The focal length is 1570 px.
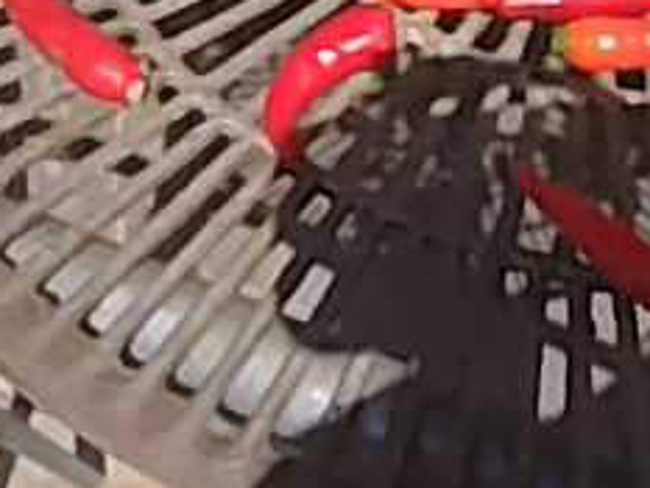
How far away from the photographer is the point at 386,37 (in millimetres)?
354

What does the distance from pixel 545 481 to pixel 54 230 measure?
11.5 centimetres

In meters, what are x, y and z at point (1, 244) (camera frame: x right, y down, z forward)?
(-0.068, 0.000, 0.328)

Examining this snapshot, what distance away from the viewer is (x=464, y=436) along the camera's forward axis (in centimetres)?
30.8

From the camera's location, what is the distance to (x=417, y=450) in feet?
1.011

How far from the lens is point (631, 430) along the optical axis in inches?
12.21

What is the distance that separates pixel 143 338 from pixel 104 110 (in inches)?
2.27

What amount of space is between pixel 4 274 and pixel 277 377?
2.38 inches

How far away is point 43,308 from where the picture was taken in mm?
319

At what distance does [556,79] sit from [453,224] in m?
0.049

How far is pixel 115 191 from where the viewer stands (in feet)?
1.116

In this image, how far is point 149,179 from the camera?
34.2 cm

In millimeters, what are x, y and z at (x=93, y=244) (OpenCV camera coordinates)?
(-49, 0, 333)

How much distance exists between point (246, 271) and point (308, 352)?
0.074 feet

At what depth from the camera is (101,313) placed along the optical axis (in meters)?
0.322

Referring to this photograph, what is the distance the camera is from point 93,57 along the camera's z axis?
0.346 meters

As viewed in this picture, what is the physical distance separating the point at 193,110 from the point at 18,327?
0.069 m

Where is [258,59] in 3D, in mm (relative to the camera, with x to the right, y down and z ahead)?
(-15, -43, 363)
